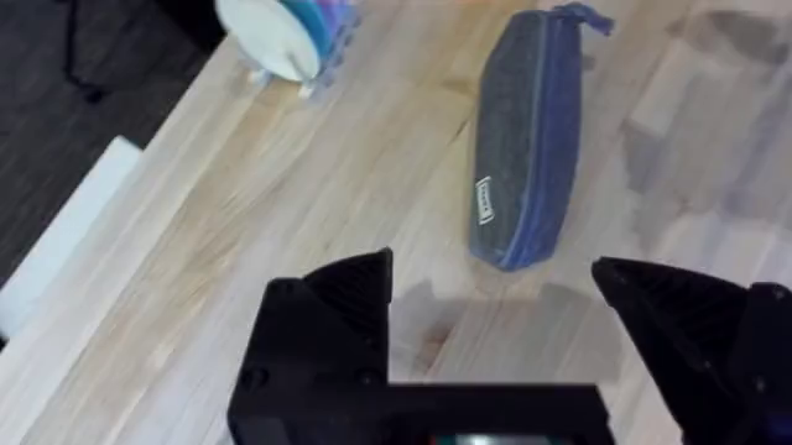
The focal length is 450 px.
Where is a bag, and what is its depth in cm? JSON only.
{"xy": [526, 136], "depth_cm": 33.4}
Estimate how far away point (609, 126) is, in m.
0.416
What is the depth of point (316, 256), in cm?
44.2
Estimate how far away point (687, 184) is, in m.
0.392
